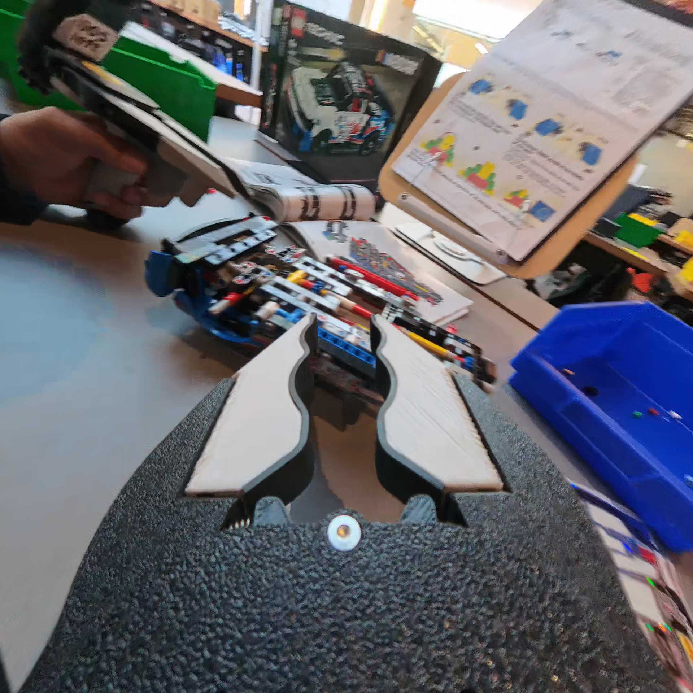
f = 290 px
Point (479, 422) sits 7.9 centimetres from the camera.
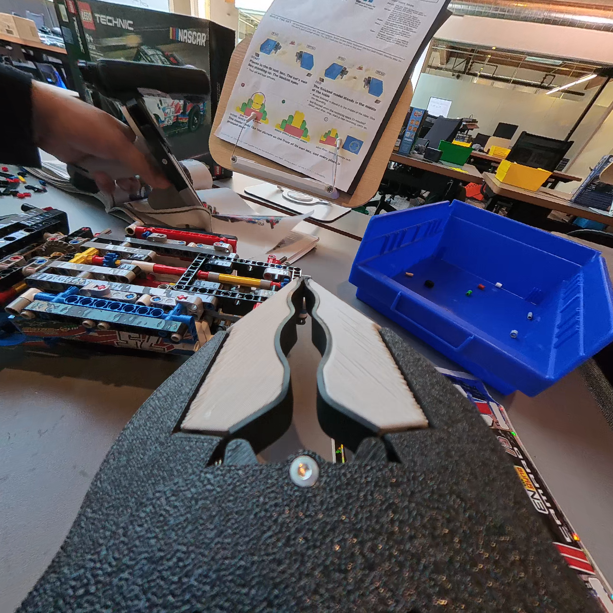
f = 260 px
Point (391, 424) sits 6.5 centimetres from the camera.
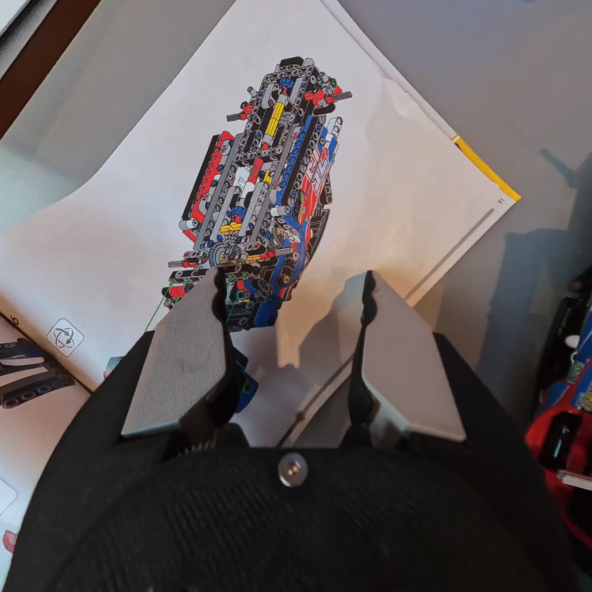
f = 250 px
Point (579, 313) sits 14.4 centimetres from the camera.
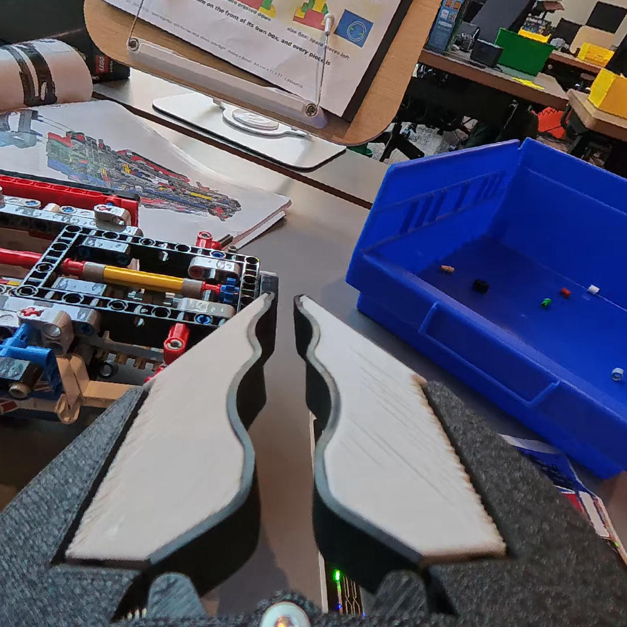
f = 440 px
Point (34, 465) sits 17.4 centimetres from the camera.
